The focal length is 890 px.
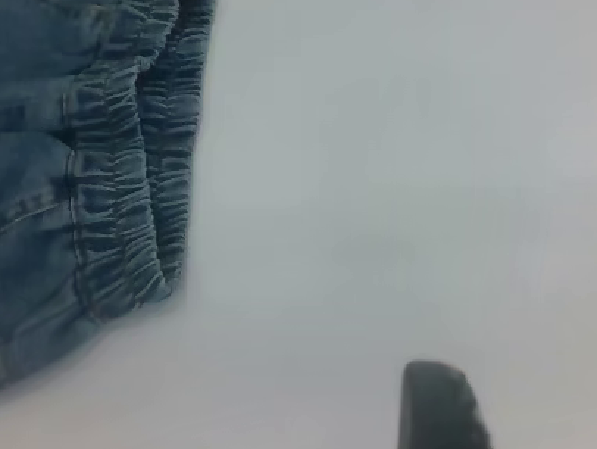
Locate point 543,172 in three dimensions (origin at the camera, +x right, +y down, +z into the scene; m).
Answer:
(0.130, -0.028, 0.482)

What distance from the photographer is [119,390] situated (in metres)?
0.44

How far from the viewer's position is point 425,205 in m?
0.48

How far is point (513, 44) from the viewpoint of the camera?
523mm

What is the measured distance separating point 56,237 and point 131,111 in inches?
3.33

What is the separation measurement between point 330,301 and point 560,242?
0.12 m

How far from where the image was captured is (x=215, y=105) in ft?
1.70

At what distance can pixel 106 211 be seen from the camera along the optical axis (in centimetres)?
46.2

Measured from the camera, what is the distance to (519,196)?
47.6 centimetres

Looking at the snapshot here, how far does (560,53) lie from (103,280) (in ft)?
0.94

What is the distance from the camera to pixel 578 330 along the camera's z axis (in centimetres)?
44.1

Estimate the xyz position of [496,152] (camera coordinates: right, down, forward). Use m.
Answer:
(0.107, -0.039, 0.490)

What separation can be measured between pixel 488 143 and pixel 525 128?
0.073 feet

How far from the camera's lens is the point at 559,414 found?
0.42 m

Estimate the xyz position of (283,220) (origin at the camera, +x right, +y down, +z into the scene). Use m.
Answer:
(-0.008, -0.002, 0.479)

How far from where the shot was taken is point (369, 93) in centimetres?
51.3

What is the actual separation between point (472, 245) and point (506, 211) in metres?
0.03

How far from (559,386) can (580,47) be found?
0.20m
